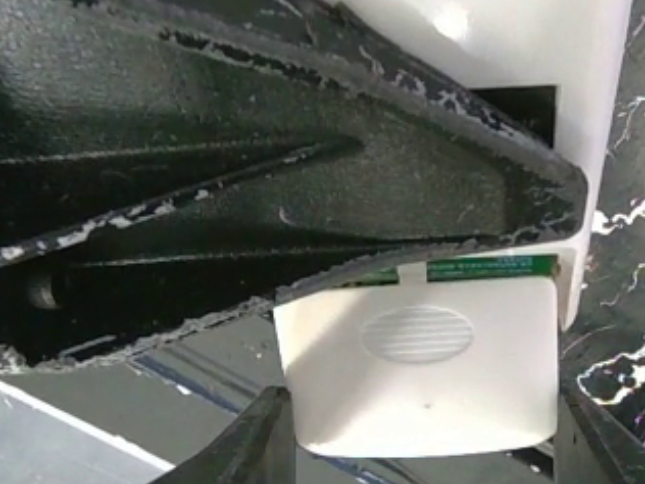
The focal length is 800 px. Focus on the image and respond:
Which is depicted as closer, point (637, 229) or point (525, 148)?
point (525, 148)

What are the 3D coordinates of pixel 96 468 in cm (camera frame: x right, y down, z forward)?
(-11.8, 12.0, 43.4)

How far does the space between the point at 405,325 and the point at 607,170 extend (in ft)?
0.541

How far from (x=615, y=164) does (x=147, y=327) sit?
208 mm

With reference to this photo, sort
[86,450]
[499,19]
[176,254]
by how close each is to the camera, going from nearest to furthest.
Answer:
[499,19] < [176,254] < [86,450]

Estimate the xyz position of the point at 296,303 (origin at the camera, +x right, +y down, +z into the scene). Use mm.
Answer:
(-4, 11, 144)

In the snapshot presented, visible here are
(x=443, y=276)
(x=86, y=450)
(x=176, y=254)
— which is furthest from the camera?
(x=86, y=450)

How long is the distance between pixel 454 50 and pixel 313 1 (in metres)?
0.017

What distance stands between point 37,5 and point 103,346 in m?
0.046

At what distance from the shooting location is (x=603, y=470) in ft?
0.313

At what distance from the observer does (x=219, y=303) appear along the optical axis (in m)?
0.112

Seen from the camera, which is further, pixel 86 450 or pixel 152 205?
pixel 86 450

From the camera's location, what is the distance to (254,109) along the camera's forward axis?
0.095 meters

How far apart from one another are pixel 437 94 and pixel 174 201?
0.033 metres

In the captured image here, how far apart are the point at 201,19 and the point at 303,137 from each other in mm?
23

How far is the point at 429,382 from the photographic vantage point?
14.2 centimetres

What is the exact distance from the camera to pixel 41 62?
90mm

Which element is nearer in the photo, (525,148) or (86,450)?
(525,148)

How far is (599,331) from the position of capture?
12.43 inches

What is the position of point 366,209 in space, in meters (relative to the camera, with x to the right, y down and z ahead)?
(0.006, -0.004, 0.108)

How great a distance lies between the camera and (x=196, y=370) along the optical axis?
378 millimetres

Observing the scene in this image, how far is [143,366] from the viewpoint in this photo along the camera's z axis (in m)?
0.380

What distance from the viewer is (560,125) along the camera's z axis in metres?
0.101
